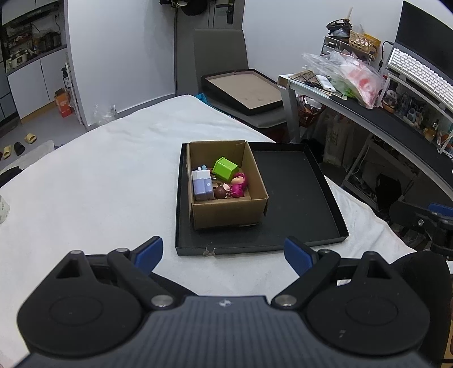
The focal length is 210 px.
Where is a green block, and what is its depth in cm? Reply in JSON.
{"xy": [225, 168], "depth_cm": 49.2}
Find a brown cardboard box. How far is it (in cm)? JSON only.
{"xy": [229, 211], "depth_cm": 39.2}
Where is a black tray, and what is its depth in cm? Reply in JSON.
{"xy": [294, 195], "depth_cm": 52.1}
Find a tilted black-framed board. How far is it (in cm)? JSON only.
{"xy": [243, 91], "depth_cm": 94.0}
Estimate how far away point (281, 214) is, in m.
0.48
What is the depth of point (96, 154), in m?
0.59
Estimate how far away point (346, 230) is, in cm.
42.4
